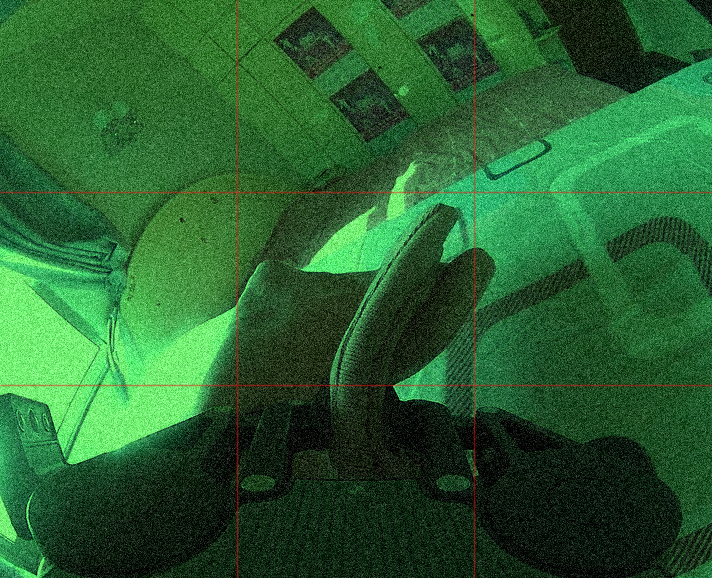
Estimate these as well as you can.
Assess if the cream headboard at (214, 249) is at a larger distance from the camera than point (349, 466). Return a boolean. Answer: True
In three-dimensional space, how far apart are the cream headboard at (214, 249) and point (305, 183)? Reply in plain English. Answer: Straight line: 3.9 feet.
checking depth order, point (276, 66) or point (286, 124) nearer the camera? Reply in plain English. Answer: Point (276, 66) sits closer.
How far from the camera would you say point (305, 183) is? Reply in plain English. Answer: I'd say 8.3 feet.
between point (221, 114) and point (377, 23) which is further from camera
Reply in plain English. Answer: The farther one is point (221, 114).
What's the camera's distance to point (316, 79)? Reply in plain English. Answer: That's 6.3 feet.
